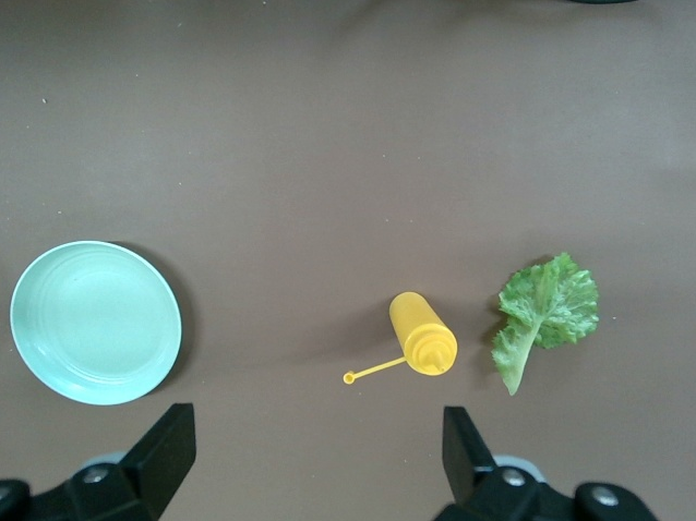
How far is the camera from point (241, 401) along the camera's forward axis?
532 millimetres

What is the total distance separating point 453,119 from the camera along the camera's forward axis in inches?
19.11

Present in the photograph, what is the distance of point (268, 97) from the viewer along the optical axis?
1.583 feet

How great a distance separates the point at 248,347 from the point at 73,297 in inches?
8.60

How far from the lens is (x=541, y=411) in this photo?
0.534 meters

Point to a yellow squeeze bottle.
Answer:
(423, 334)

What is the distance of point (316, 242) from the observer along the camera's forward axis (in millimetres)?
505

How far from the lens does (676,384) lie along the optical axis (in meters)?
0.528

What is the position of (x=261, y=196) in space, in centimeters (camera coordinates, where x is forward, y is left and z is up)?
(49.8, 10.2, 7.5)

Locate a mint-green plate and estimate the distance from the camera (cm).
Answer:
[95,322], 51.3 cm

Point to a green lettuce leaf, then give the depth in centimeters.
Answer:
[544,310], 49.5 centimeters

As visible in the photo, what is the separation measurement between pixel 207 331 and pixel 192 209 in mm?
150

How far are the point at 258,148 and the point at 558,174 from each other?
0.353 meters

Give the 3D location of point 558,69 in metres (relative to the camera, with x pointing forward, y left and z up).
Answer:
(0.477, -0.240, 0.219)

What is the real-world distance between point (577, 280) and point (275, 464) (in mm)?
442

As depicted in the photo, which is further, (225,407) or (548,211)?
(225,407)

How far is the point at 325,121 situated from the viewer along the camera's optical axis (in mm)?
486

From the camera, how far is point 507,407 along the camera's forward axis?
533mm

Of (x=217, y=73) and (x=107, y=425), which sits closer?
(x=217, y=73)

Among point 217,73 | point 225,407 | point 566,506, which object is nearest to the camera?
point 566,506
